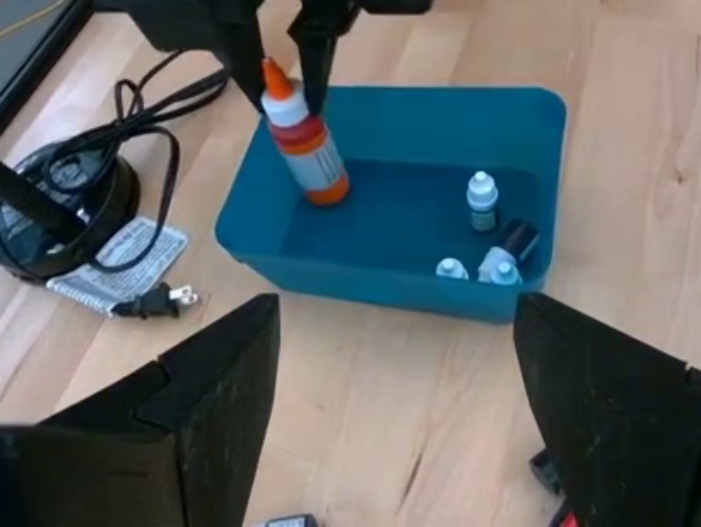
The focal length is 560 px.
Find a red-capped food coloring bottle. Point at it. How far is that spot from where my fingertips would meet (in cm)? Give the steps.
Where the fingertips would meet: at (383, 321), depth ≈ 11.0 cm
Red-capped food coloring bottle: at (305, 151), depth ≈ 34.8 cm
Forward = object depth − fingertip depth = 34.8 − 11.0 = 23.8 cm
Right of the fingertips ≈ -2.7 cm
Down from the fingertips ≈ -6.5 cm
Distance = √(forward² + right² + down²) = √(23.8² + (-2.7)² + (-6.5)²) = 24.8 cm
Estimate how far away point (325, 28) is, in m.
0.273
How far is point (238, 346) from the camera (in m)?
0.086
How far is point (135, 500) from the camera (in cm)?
6.2
